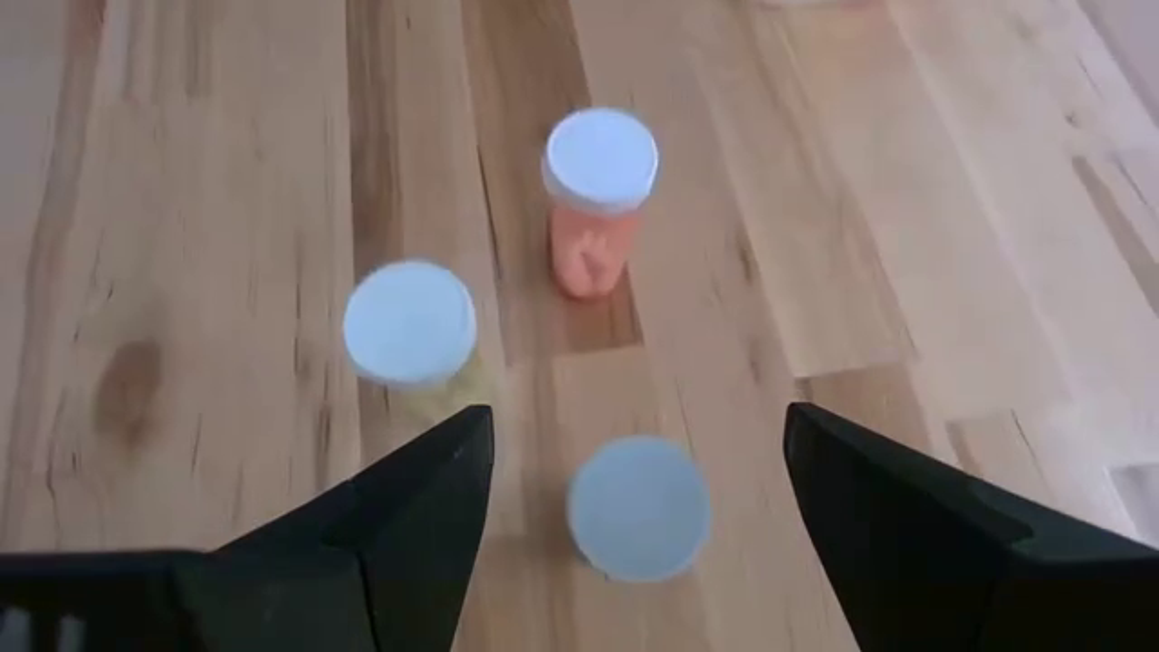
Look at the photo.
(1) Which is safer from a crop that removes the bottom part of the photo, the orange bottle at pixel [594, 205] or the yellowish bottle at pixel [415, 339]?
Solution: The orange bottle.
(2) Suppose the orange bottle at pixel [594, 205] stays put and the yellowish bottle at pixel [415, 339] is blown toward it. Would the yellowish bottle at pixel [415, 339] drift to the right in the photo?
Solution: Yes.
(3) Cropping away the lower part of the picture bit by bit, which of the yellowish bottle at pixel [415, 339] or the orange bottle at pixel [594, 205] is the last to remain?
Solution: The orange bottle.
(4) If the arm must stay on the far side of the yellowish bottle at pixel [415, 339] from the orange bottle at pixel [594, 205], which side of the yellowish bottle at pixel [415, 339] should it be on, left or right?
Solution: Left.
